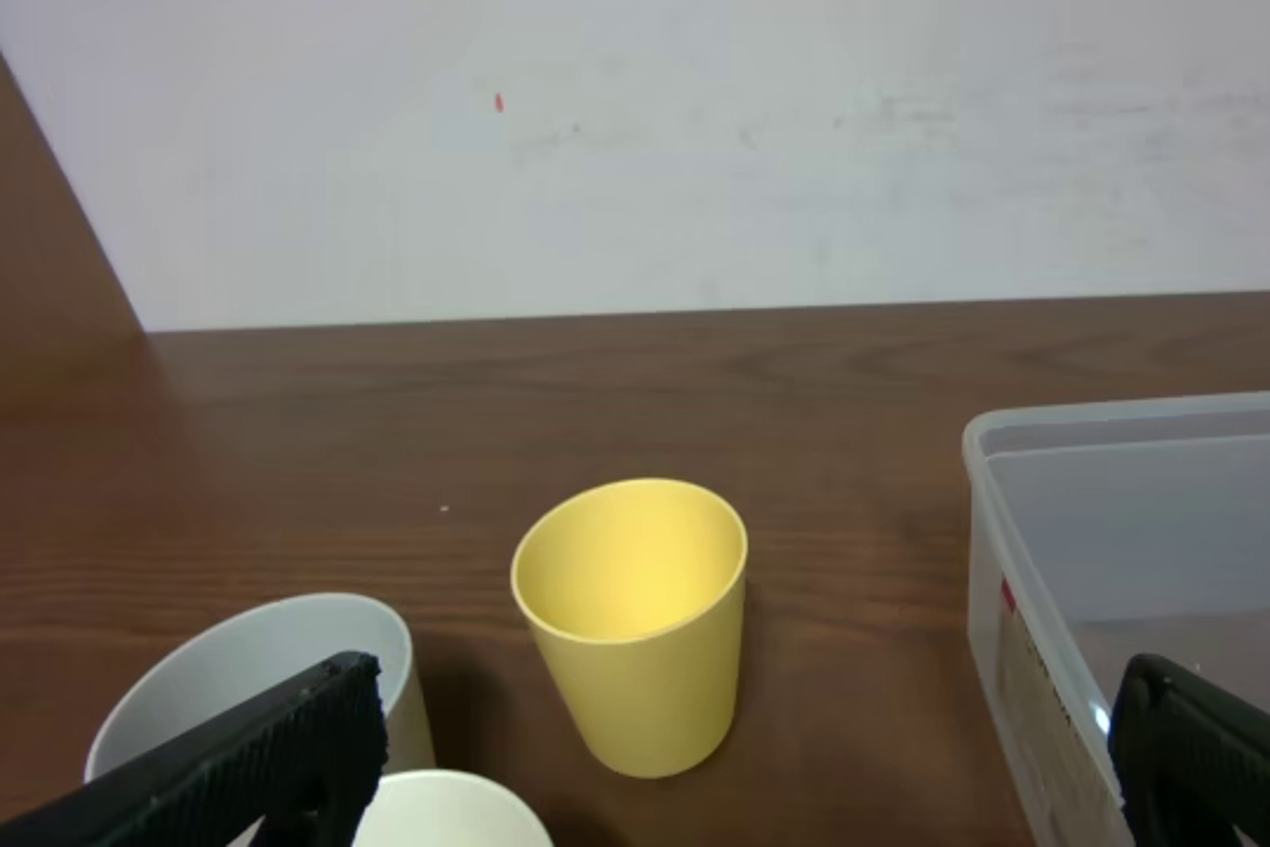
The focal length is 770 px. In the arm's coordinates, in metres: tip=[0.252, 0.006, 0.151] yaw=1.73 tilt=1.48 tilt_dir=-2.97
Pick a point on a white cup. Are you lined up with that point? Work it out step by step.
White cup: at (295, 631)
Spot straight below the gripper: below the picture
Offset right in the picture ≈ -0.153 m
Offset up in the picture ≈ 0.115 m
Picture right, in the arm's axes = (cos(yaw), sin(yaw)) = (cos(1.73), sin(1.73)) = (-0.159, 0.987)
Picture up, in the arm's axes = (-sin(yaw), cos(yaw)) = (-0.987, -0.159)
Move = offset right × picture right + offset up × picture up = -0.153 × (-0.159, 0.987) + 0.115 × (-0.987, -0.159) = (-0.089, -0.169) m
New position = tip + move = (0.252, 0.006) + (-0.089, -0.169) = (0.163, -0.163) m
Length of the move = √((-0.089)² + (-0.169)²) = 0.191 m
Lined up (within 0.02 m)? 0.191 ≥ 0.02, so no
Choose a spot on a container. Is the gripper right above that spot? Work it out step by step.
Container: at (1235, 532)
Spot straight below the gripper: below the picture
Offset right in the picture ≈ 0.191 m
Offset up in the picture ≈ 0.171 m
Picture right, in the arm's axes = (cos(yaw), sin(yaw)) = (cos(1.73), sin(1.73)) = (-0.159, 0.987)
Picture up, in the arm's axes = (-sin(yaw), cos(yaw)) = (-0.987, -0.159)
Move = offset right × picture right + offset up × picture up = 0.191 × (-0.159, 0.987) + 0.171 × (-0.987, -0.159) = (-0.199, 0.161) m
New position = tip + move = (0.252, 0.006) + (-0.199, 0.161) = (0.053, 0.167) m
Length of the move = √((-0.199)² + 0.161²) = 0.256 m
Lined up (within 0.02 m)? 0.256 ≥ 0.02, so no
